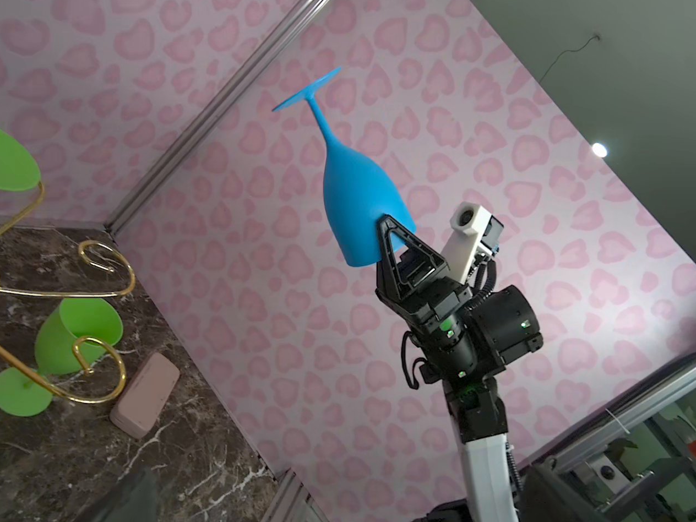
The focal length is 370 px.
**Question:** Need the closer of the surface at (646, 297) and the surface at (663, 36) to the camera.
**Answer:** the surface at (646, 297)

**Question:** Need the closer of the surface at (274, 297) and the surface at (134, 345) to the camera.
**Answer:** the surface at (134, 345)

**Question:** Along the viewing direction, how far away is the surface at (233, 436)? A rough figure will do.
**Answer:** 31 inches

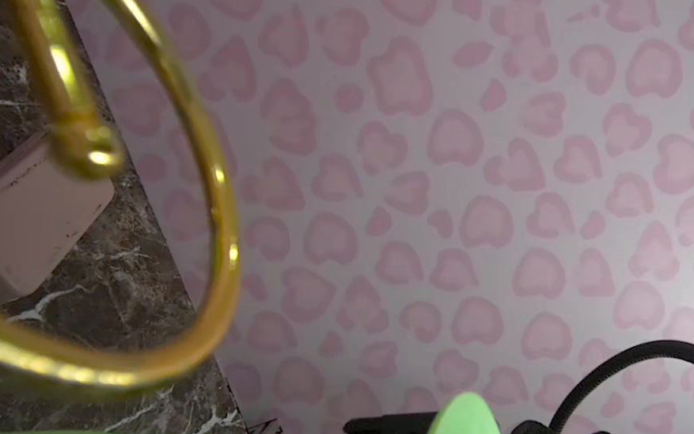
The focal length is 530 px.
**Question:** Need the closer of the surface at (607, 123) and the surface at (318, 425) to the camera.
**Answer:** the surface at (607, 123)

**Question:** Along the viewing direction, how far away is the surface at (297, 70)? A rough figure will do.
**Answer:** 28 inches

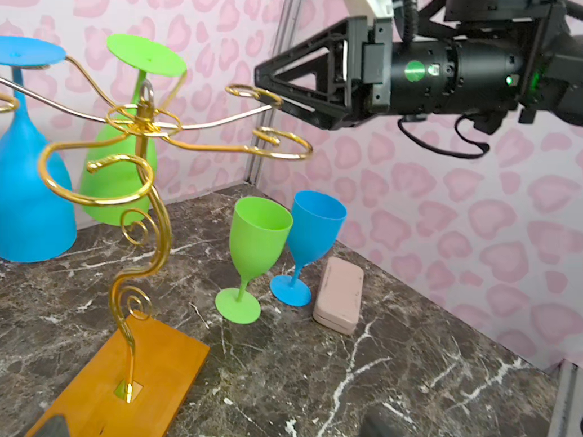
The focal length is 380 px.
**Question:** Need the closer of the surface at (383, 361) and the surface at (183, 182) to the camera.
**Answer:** the surface at (383, 361)

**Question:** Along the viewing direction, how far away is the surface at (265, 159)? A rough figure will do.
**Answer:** 41 inches

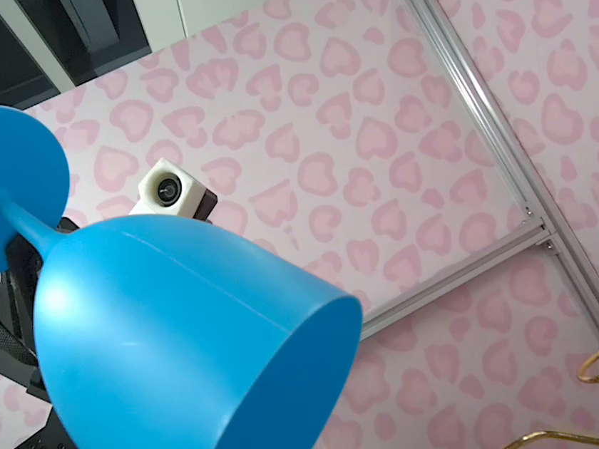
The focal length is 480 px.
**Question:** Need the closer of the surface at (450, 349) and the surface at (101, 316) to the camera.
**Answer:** the surface at (101, 316)

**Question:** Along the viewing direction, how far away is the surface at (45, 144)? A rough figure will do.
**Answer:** 9 inches

